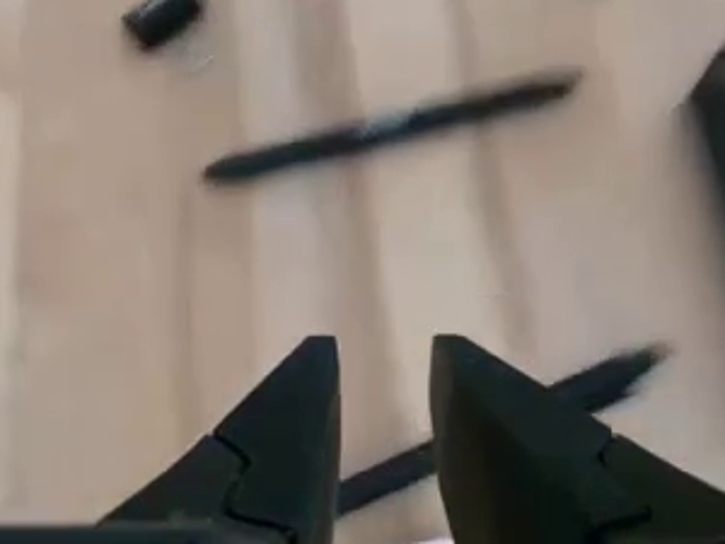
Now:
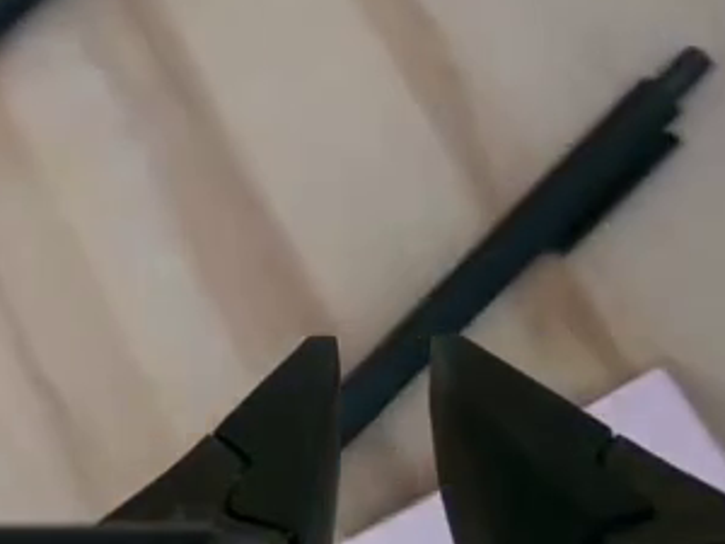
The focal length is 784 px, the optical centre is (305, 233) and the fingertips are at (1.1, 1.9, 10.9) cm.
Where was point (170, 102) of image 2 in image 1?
[352, 256]
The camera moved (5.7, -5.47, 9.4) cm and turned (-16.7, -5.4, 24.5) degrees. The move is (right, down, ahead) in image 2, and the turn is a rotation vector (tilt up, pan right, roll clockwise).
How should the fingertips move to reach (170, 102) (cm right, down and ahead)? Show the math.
Same point in image 1: (352, 256)
Lens distortion: small
With the camera's turn undone = (352, 256) rotated by (16.7, 5.4, -24.5) degrees = (384, -11)
Shift in x = 384 − 170 = 214 px
Pixels from centre = 384 − 305 = 79 px
Depth = (focal length × move right − pixels from centre × move ahead) ÷ shift = (784 × 5.7 − 79 × 9.4) ÷ 214 = (4468.8 − 742.6) ÷ 214 = 3726.2 ÷ 214 = 17.4 cm
Right of the camera = (x − centre x) × depth ÷ focal length = (170 − 305) × 17.4 ÷ 784 = -3.0 cm
Down from the camera = (y − centre y) × depth ÷ focal length = (102 − 233) × 17.4 ÷ 784 = -2.9 cm
From the fingertips = (right, down, depth) − fingertips = (-3.0, -2.9, 17.4) − (1.1, 1.9, 10.9) = (-4.1, -4.8, 6.5) cm
Between the fingers? no
